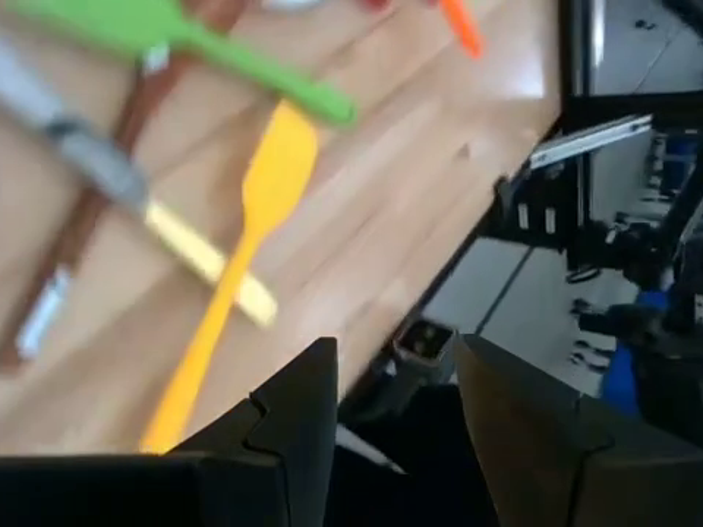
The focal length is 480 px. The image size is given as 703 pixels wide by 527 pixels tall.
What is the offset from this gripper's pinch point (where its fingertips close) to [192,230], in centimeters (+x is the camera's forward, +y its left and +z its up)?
(12.8, 8.9, 3.7)

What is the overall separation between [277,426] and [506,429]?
0.039m

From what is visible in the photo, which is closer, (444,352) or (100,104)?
(100,104)

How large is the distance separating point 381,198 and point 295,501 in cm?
32.0

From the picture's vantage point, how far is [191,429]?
276mm

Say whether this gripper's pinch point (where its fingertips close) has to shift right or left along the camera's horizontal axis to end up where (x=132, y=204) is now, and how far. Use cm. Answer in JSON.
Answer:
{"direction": "left", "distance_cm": 10.9}

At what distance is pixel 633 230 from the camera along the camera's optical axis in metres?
0.741

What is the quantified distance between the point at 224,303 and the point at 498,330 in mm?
2796

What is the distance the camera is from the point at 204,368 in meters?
0.254

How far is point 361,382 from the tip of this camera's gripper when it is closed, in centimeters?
30.0

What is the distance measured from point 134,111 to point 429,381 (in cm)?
29.5

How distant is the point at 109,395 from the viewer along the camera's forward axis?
23.5cm

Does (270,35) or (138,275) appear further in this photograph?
(270,35)

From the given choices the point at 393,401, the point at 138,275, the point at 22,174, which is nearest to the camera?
the point at 22,174

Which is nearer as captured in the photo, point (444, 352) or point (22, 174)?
point (22, 174)

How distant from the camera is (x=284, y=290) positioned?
31.3 centimetres

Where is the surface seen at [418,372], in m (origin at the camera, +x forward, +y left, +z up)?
(0.396, -0.056, -0.091)

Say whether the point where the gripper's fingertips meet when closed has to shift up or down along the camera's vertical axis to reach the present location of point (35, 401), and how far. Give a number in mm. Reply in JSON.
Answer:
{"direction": "down", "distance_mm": 42}

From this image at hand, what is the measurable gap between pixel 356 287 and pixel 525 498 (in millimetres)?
299

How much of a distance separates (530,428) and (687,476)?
0.029m

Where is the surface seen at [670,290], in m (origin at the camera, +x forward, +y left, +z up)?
(0.677, -0.457, -0.039)

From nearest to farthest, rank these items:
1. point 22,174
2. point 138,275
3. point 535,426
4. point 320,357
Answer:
point 535,426, point 320,357, point 22,174, point 138,275

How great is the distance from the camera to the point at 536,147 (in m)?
0.597

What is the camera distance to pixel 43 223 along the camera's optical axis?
0.198 meters

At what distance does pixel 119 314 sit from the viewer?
23.1cm

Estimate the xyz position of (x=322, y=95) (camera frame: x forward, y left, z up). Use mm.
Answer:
(294, 18, 104)

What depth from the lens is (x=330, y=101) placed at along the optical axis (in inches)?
11.83
